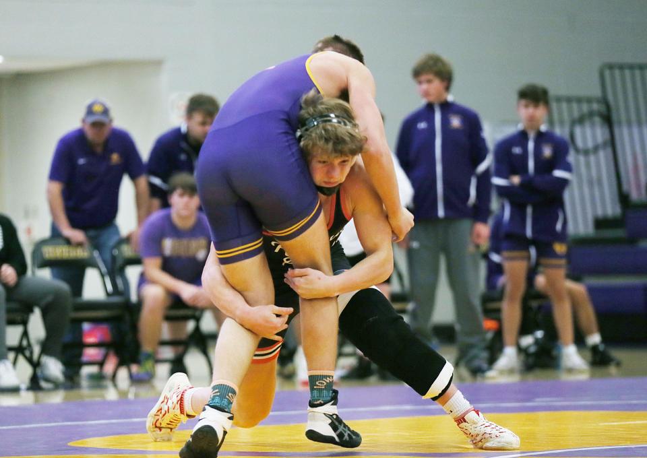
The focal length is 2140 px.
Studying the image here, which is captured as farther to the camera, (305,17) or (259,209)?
(305,17)

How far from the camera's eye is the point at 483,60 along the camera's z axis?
23906mm

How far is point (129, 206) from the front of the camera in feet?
74.2

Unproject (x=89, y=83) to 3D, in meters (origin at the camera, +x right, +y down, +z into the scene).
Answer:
(-2.50, -1.56, 22.95)

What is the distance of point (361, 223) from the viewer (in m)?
6.58

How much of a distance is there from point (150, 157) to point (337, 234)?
28.5 ft

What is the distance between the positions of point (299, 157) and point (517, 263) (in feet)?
28.3

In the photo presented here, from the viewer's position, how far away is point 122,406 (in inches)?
393

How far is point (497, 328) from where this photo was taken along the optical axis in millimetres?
16125

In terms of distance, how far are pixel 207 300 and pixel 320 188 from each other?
743 centimetres

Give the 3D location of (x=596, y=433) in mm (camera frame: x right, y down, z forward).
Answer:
(889, 667, 6980)

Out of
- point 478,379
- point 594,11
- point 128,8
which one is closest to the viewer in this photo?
point 478,379

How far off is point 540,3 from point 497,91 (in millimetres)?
1199

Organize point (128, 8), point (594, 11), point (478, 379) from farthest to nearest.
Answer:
point (594, 11)
point (128, 8)
point (478, 379)

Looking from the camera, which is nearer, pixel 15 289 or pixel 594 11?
pixel 15 289

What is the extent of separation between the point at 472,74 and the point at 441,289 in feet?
8.00

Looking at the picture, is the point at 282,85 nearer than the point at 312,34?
Yes

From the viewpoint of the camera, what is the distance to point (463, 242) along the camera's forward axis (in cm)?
1399

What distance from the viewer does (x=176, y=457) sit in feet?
19.8

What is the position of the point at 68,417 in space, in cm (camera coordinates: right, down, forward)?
(-105, 78, 884)

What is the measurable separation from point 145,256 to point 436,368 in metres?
7.66

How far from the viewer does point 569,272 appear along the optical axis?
18.5 meters

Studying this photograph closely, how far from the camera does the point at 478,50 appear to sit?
23875 mm
